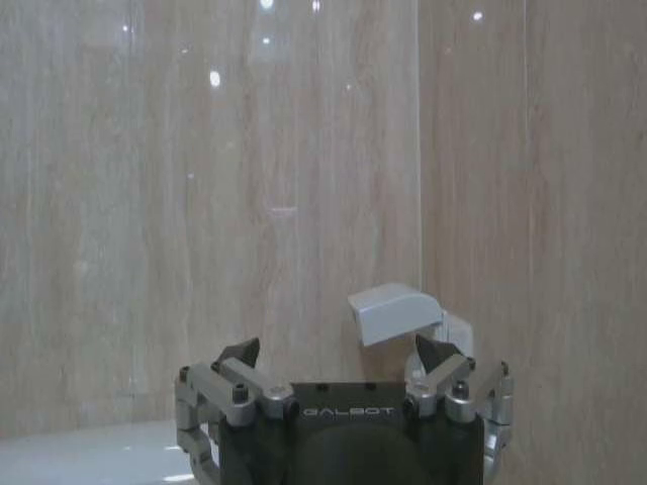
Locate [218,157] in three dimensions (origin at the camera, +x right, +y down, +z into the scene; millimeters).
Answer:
(-160, -101, 485)

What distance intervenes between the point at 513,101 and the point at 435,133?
143mm

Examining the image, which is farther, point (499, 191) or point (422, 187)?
point (422, 187)

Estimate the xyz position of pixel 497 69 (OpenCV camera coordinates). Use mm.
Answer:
(215, -169, 410)

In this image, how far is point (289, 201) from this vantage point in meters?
0.490

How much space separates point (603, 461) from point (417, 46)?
0.469 meters

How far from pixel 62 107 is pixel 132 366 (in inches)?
11.79

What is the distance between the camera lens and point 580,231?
30.9 cm

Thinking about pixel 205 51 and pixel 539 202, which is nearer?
pixel 539 202

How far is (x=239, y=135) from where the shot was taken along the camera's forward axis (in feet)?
1.610

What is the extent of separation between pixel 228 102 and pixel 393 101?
0.838 ft

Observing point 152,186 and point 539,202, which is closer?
point 539,202

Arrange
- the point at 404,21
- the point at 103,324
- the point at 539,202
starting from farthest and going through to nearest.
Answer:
the point at 404,21 > the point at 103,324 > the point at 539,202

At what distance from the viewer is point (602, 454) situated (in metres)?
0.299

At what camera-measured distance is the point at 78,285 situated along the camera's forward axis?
45.4cm

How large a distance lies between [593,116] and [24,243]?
2.252 ft

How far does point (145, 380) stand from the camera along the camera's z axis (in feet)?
1.472

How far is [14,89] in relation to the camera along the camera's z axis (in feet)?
1.531

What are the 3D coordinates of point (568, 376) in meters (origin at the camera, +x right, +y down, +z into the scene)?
(0.244, 0.097, 0.328)

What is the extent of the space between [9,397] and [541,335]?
2.189 feet

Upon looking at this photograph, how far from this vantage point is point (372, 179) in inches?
19.90

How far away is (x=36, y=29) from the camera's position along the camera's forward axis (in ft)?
1.557

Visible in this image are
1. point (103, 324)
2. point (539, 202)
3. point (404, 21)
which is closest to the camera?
point (539, 202)
